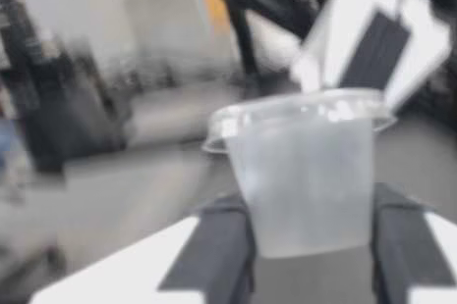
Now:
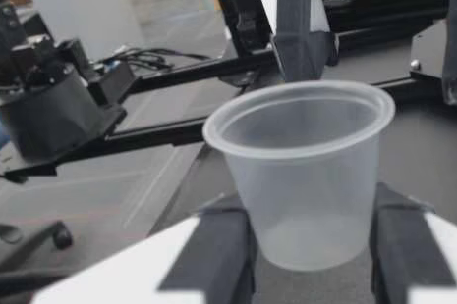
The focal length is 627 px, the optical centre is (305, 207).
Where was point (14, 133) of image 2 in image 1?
[28, 145]
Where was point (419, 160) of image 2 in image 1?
[420, 172]
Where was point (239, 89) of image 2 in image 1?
hidden
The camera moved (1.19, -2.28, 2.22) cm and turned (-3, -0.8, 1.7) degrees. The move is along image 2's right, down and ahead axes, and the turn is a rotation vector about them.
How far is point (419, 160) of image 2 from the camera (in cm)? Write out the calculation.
Match in image 1: (420, 172)
Lens distortion: small
With the camera's turn undone = (420, 172) rotated by (3, 0.8, -1.7) degrees = (428, 135)
Parallax in y = 135 − 160 = -25 px
Pixels from centre = 135 − 207 = -72 px
Depth = (focal length × move down − pixels from centre × move ahead) / parallax = (627 × (-2.28) − (-72) × 2.22) / (-25) = (-1429.56 − (-159.84)) / (-25) = -1269.72 / (-25) = 50.8 cm
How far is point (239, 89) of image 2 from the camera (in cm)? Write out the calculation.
Match in image 1: hidden, so can't triangulate
Estimated depth ≈ 79.4 cm
